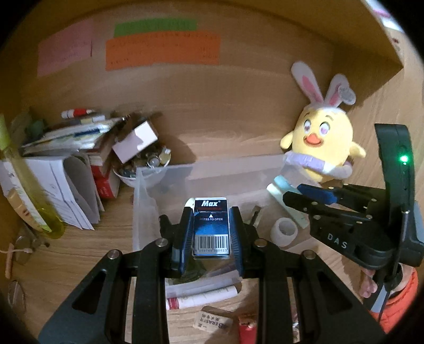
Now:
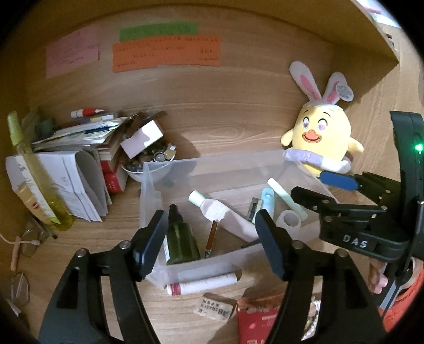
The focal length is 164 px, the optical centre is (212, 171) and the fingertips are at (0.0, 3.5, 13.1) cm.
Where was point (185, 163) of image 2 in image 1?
[180, 168]
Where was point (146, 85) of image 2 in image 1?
[141, 84]
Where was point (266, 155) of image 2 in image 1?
[266, 159]
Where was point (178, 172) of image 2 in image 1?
[173, 177]
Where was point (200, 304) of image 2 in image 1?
[200, 318]
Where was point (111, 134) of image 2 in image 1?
[101, 138]
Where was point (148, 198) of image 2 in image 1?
[142, 205]
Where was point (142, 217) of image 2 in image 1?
[135, 226]
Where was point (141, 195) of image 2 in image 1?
[134, 202]
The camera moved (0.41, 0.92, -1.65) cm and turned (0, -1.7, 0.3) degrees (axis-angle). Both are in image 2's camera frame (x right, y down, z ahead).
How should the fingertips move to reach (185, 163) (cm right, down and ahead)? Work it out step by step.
In image 1: (180, 168)
Lens distortion: small
With the camera's turn undone = (180, 168) rotated by (0, 1.7, -0.3) degrees = (185, 168)
Disparity in y = 168 - 163 = 5 px, too small to triangulate
Depth by eye ≈ 24.5 cm
Right of the camera = (x - centre x) · depth / focal length = (185 - 212) · 24.5 / 164 = -4.0 cm
Down from the camera = (y - centre y) · depth / focal length = (163 - 171) · 24.5 / 164 = -1.2 cm
From the fingertips = (right, down, depth) - fingertips = (-4.0, -1.2, 24.5) - (0.0, 3.5, 13.1) = (-4.0, -4.7, 11.4) cm
Would closing now pinch that exact spot? no
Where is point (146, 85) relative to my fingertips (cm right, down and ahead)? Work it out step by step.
In image 1: (141, 84)
Lens distortion: too large to triangulate
Depth by eye ≈ 26.2 cm
Right of the camera ≈ -12.5 cm
Down from the camera ≈ -16.4 cm
From the fingertips = (right, down, depth) - fingertips = (-12.5, -16.4, 26.2) - (0.0, 3.5, 13.1) = (-12.5, -19.9, 13.1) cm
Would closing now pinch that exact spot? no
